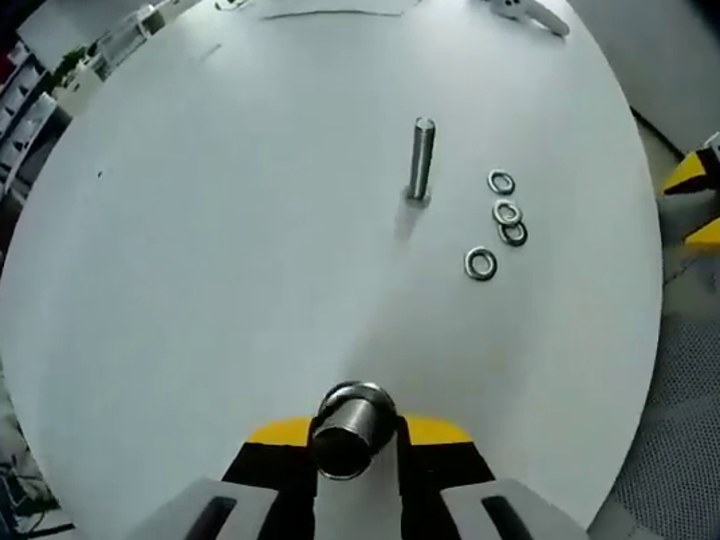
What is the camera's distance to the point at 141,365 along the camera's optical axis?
15.3 centimetres

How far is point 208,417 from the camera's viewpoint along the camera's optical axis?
0.139m

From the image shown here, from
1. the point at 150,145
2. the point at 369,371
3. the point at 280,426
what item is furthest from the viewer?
the point at 150,145

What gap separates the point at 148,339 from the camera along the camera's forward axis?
15.8cm

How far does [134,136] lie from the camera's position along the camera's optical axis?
24.4 cm

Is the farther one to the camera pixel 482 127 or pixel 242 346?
pixel 482 127

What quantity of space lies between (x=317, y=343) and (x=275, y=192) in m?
0.103

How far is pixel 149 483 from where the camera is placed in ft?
0.407

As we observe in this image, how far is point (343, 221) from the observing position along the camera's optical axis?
0.167 meters

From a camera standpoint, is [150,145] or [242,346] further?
[150,145]

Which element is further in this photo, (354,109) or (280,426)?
(354,109)

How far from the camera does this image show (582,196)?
15.6 cm

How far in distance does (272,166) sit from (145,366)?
0.565 ft

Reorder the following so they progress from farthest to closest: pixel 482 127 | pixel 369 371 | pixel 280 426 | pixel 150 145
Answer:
pixel 150 145 > pixel 482 127 > pixel 369 371 > pixel 280 426

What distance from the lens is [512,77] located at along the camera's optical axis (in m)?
0.201

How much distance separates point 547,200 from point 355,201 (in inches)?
5.11

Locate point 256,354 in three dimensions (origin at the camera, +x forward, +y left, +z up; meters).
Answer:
(0.148, 0.058, -0.047)

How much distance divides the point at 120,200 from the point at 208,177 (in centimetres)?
12.8

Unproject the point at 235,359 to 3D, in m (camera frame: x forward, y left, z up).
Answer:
(0.148, 0.073, -0.051)

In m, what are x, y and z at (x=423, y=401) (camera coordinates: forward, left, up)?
(0.132, -0.033, -0.066)

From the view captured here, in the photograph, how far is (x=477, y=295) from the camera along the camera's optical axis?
0.145 m

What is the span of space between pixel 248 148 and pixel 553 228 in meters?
0.226

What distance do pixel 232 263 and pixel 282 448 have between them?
0.410 feet
